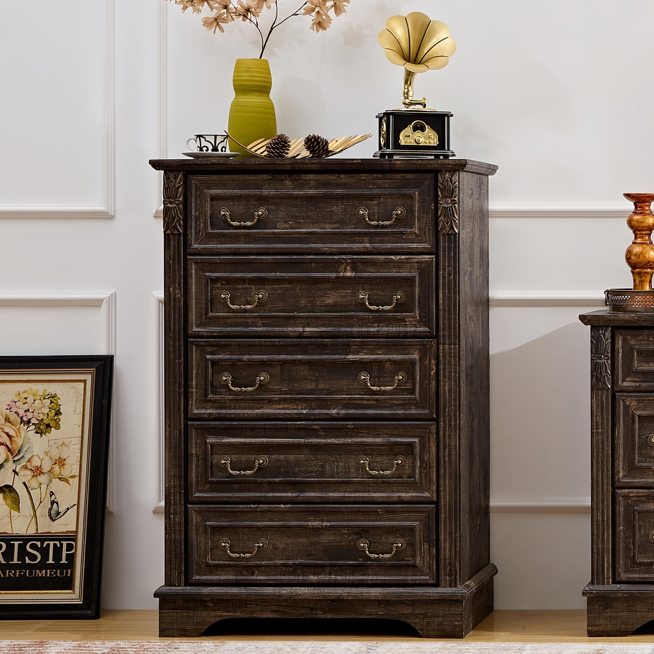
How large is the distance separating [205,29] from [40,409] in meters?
1.38

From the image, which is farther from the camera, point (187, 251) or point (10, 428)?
point (10, 428)

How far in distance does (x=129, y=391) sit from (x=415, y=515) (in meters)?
1.34

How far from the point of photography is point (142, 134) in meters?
5.20

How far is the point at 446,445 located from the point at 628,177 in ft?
4.26

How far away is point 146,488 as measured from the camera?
17.2 ft

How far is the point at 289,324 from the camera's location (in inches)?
171

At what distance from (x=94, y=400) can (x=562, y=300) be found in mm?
1583

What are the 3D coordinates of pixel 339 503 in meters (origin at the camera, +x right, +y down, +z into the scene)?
(0.04, 0.50, 4.36)

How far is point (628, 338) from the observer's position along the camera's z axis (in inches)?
169

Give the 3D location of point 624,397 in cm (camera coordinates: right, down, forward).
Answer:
(83, 20, 430)

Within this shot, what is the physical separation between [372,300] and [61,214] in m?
1.40

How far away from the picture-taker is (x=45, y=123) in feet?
17.2

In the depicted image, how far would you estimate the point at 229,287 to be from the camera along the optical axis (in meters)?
4.35

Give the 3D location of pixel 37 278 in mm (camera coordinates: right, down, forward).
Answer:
(-989, -166, 5285)

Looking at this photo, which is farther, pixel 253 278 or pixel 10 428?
pixel 10 428

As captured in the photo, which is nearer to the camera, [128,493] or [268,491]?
[268,491]

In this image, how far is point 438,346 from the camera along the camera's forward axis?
4313 millimetres

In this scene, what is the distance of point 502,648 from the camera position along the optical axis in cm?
432

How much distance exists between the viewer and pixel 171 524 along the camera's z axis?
4.37 metres

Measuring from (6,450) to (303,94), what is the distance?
154 cm
